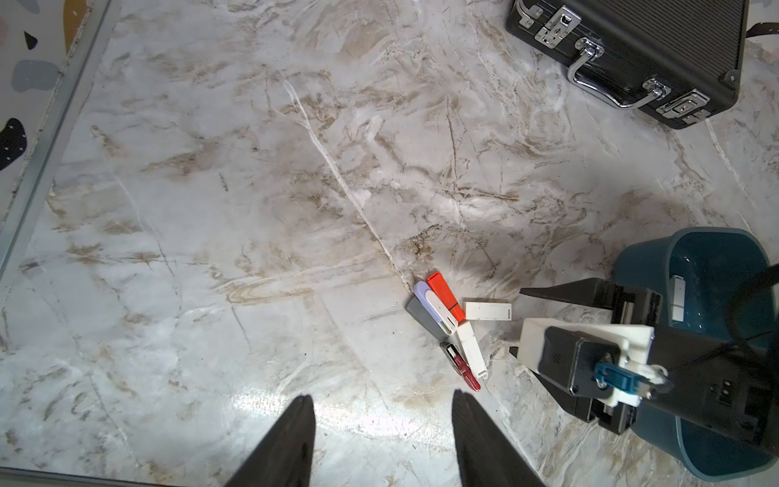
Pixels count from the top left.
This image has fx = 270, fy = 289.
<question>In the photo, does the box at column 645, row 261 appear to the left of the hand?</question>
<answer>No.</answer>
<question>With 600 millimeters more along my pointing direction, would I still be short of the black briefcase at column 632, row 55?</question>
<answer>No.</answer>
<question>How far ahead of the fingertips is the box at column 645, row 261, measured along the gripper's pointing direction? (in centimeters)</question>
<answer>I'd say 20.3 centimeters.</answer>
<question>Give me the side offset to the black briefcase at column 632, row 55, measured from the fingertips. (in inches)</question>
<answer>My estimate is 11.1 inches right.</answer>
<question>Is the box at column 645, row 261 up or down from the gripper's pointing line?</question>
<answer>Go down.</answer>
